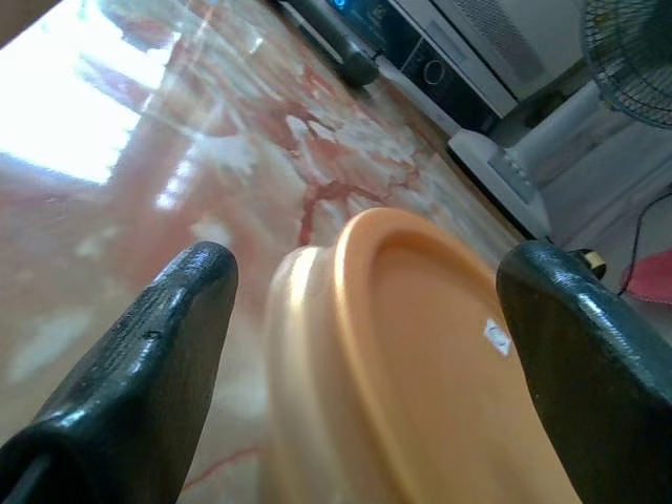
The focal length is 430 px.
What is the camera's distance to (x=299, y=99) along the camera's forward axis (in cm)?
32.0

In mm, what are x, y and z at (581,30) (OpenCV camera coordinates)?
(305, -278, 517)

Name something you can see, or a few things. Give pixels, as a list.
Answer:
- lid (420, 358)

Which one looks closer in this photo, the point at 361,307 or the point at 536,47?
the point at 361,307

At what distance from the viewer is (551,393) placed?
0.254 feet

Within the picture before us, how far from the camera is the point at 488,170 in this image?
0.599 m

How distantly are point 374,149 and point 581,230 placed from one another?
0.554 meters

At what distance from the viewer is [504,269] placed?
0.094 meters

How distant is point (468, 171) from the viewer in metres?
0.625

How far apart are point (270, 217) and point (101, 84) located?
8.9cm

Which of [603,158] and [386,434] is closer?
[386,434]

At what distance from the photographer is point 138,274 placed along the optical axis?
0.130 metres

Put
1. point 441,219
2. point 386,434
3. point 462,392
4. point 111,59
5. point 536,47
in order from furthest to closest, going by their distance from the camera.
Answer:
1. point 536,47
2. point 441,219
3. point 111,59
4. point 462,392
5. point 386,434

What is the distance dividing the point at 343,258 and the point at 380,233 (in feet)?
0.086

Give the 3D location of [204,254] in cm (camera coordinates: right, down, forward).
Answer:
(-2.9, 0.1, 9.0)

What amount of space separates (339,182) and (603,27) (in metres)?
0.489

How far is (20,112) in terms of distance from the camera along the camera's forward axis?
133 mm

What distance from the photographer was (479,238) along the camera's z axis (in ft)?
1.422
